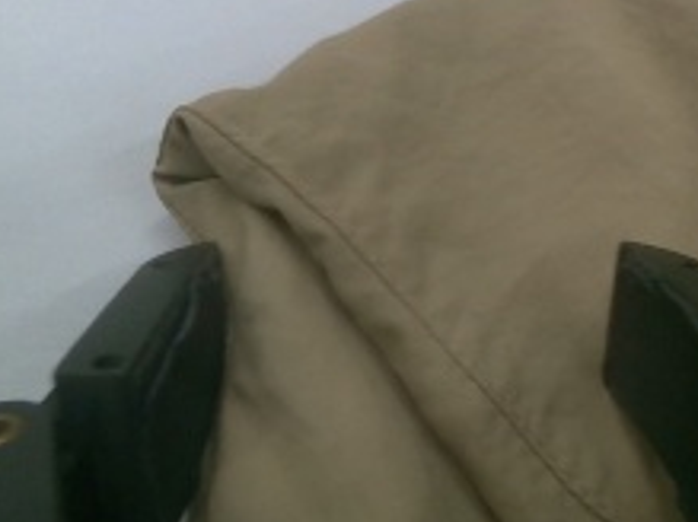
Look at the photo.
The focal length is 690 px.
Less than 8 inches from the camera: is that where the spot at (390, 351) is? Yep.
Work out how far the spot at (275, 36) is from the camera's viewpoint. 143 millimeters.
